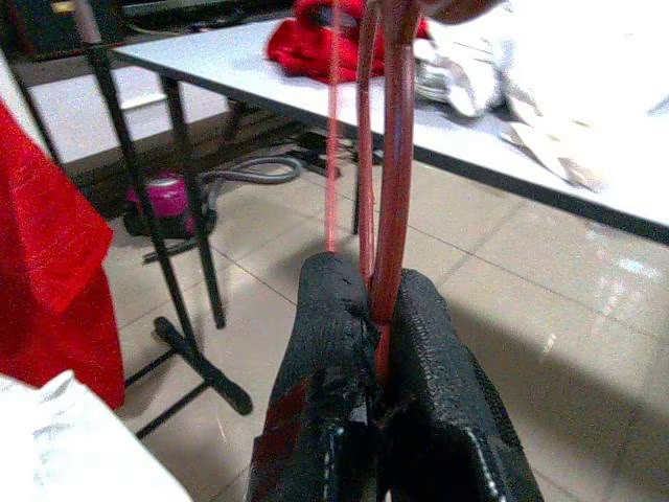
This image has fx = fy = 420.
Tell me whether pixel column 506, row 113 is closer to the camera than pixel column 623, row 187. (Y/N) N
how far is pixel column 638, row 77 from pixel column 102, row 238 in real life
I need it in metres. around 0.669 meters
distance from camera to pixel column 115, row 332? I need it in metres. around 0.725 meters
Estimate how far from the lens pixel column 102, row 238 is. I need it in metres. around 0.589 meters
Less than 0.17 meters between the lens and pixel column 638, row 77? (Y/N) N
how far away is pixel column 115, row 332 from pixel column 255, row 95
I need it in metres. around 0.481 meters
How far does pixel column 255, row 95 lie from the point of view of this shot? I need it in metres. around 0.508 meters
